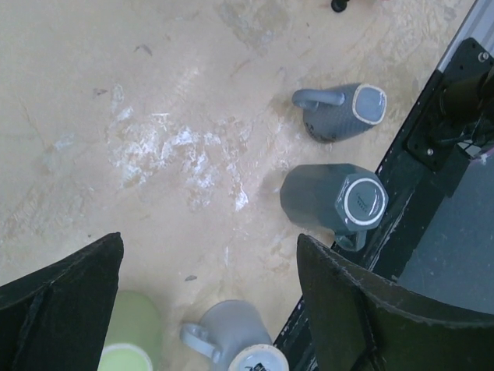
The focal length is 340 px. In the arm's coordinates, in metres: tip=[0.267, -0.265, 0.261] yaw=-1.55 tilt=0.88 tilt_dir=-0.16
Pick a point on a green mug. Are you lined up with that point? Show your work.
Green mug: at (133, 339)
Going straight down, the gripper lands at: (171, 210)
Gap right in the image ≈ -0.037 m
Gap up in the image ≈ -0.108 m
Image right, in the arm's axes = (cos(yaw), sin(yaw)) = (cos(-1.55), sin(-1.55)) = (0.021, -1.000)
Image up, in the arm's axes = (-sin(yaw), cos(yaw)) = (1.000, 0.021)
Move = gap right × image right + gap up × image up = -0.037 × (0.021, -1.000) + (-0.108) × (1.000, 0.021) = (-0.109, 0.035) m
Target = tip + move = (0.267, -0.265) + (-0.109, 0.035) = (0.158, -0.230) m
Distance to move = √((-0.109)² + 0.035²) = 0.114 m
Lined up (within 0.02 m)? 0.114 ≥ 0.02, so no
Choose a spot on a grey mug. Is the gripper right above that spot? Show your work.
Grey mug: at (344, 109)
Going straight down, the gripper lands at: (171, 210)
Gap right in the image ≈ 0.178 m
Gap up in the image ≈ 0.113 m
Image right, in the arm's axes = (cos(yaw), sin(yaw)) = (cos(-1.55), sin(-1.55)) = (0.021, -1.000)
Image up, in the arm's axes = (-sin(yaw), cos(yaw)) = (1.000, 0.021)
Move = gap right × image right + gap up × image up = 0.178 × (0.021, -1.000) + 0.113 × (1.000, 0.021) = (0.117, -0.176) m
Target = tip + move = (0.267, -0.265) + (0.117, -0.176) = (0.384, -0.441) m
Distance to move = √(0.117² + (-0.176)²) = 0.211 m
Lined up (within 0.02 m)? 0.211 ≥ 0.02, so no
